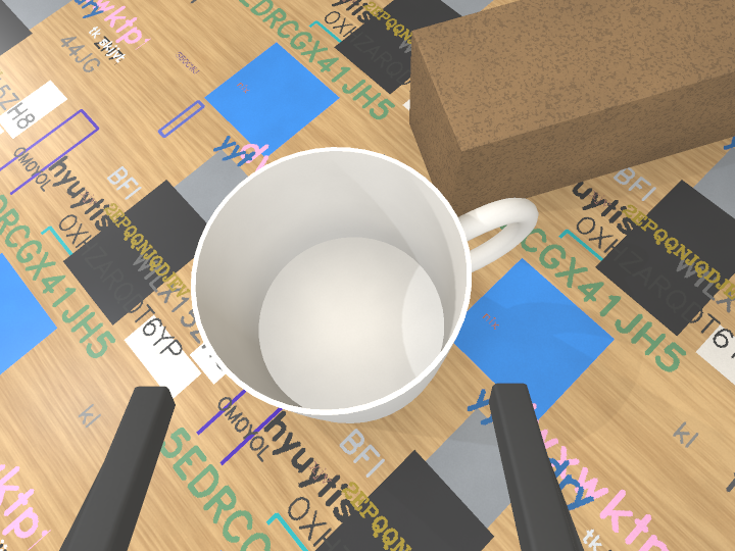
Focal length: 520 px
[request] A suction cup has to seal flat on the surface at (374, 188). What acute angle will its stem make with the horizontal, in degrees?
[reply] about 0 deg
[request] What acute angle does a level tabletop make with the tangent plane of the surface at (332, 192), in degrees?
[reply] about 90 deg
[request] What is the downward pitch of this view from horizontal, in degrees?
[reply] about 71 deg
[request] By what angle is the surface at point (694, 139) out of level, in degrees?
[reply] about 90 deg
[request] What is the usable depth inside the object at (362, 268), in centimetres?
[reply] about 8 cm
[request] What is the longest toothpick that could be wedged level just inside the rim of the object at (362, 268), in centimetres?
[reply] about 10 cm
